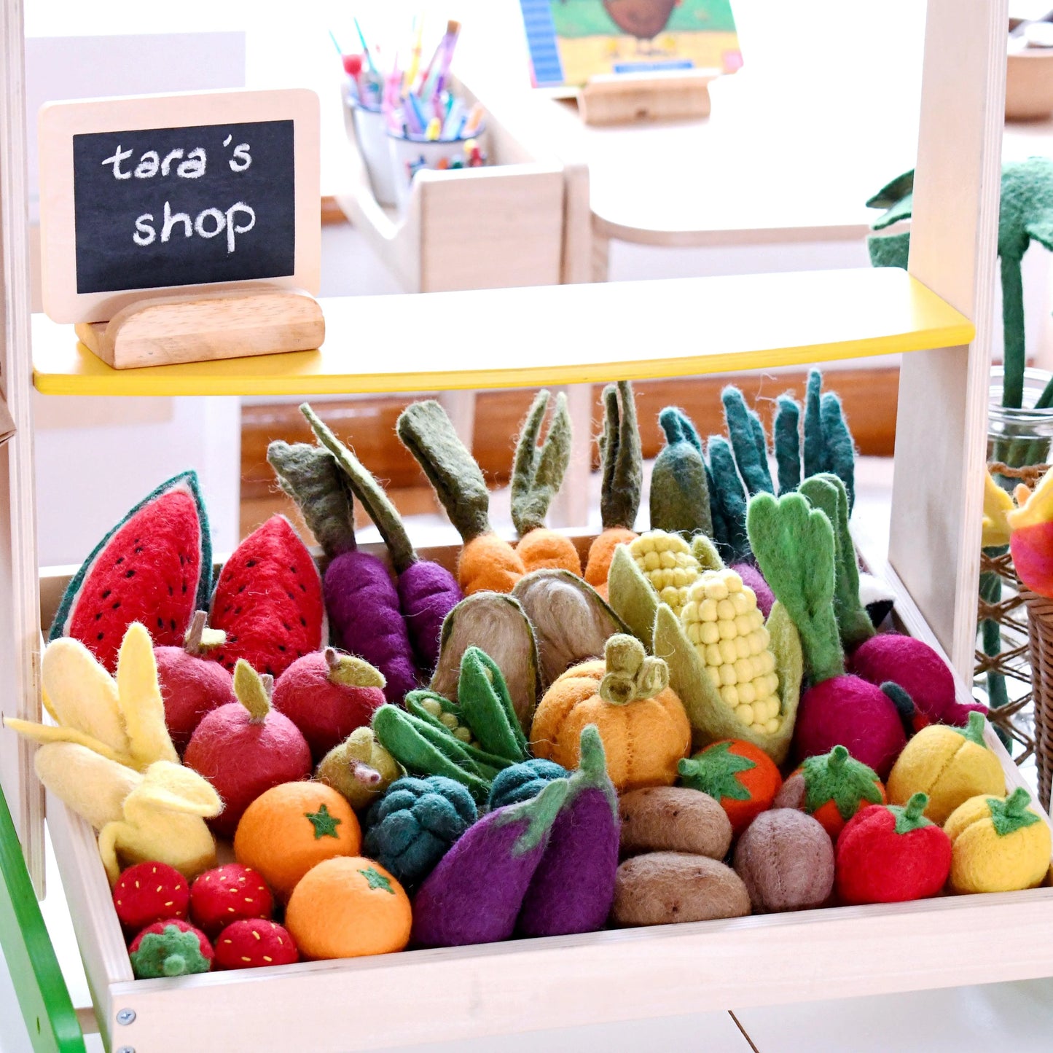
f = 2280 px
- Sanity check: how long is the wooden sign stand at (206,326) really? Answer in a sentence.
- It's 4.5 inches long.
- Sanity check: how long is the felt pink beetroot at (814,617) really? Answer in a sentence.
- It's 5.9 inches long.
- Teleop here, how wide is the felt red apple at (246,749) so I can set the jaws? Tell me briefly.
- Roughly 2.3 inches.
